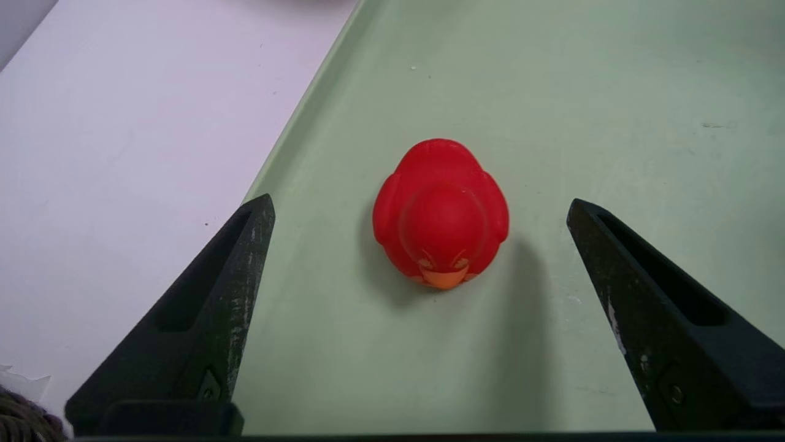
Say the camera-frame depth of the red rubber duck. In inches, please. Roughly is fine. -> 4
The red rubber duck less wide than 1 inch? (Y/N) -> N
